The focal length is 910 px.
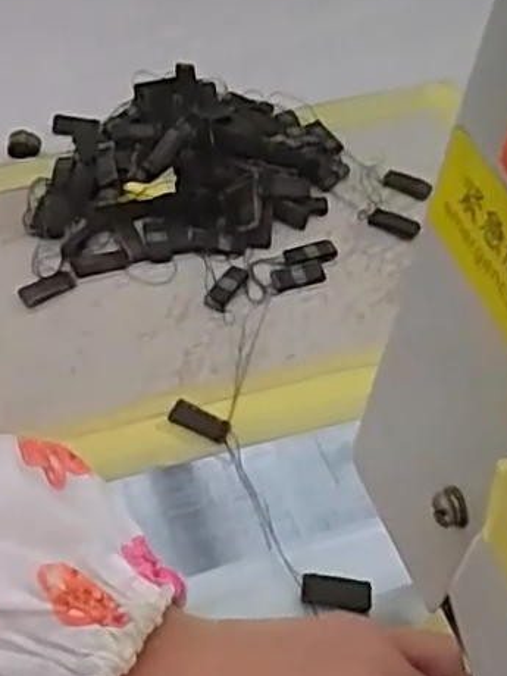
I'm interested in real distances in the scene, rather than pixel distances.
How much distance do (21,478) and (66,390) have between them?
0.362 feet

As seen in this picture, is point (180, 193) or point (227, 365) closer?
point (227, 365)

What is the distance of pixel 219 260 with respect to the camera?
0.41 metres

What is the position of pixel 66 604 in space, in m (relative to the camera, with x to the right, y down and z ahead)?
(-0.050, 0.072, 0.242)

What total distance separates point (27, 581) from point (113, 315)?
0.17 metres

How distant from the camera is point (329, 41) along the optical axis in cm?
51.9

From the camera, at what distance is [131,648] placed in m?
0.24

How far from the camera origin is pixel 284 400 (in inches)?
14.25

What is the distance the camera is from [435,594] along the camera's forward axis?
7.28 inches

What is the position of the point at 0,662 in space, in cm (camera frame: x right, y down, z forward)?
(-6.6, 8.4, 23.2)

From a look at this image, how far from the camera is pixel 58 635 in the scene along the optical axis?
24.0 centimetres

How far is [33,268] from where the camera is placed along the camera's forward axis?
389 millimetres

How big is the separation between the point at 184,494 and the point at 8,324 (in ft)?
0.36

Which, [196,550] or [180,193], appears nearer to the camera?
[196,550]

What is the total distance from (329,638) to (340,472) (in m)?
0.08

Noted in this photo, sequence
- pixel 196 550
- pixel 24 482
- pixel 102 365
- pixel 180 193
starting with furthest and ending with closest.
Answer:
pixel 180 193 > pixel 102 365 > pixel 196 550 > pixel 24 482

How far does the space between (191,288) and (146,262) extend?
2.5cm

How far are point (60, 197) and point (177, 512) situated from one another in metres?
0.16

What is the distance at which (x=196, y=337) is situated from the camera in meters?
0.38

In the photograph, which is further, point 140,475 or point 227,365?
point 227,365

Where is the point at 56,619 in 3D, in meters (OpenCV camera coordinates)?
(-0.053, 0.076, 0.240)

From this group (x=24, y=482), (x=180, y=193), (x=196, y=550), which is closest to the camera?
(x=24, y=482)

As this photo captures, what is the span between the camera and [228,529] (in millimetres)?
326
